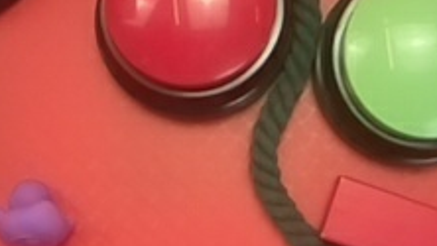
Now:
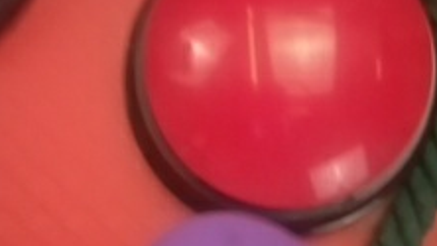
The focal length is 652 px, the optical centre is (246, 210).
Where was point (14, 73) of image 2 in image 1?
[28, 25]
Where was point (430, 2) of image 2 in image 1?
out of view
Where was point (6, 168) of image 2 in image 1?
[22, 84]
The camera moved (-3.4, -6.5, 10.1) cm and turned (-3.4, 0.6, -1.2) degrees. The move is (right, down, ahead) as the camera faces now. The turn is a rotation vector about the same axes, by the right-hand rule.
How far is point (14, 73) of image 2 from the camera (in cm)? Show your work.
In image 1: (28, 25)
Lens distortion: small
Without the rotation = (28, 25) rotated by (3.4, -0.6, 1.2) degrees = (21, -23)
Disparity in y = -23 − 73 = -96 px
Pixels from centre = -23 − 210 = -233 px
Depth = (focal length × move down − pixels from centre × move ahead) ÷ disparity = (652 × (-6.5) − (-233) × 10.1) ÷ (-96) = (-4238 − (-2353.3)) ÷ (-96) = -1884.7 ÷ (-96) = 19.6 cm
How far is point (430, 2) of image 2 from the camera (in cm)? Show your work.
In image 1: out of view, so can't triangulate
Depth by eye ≈ 18.1 cm
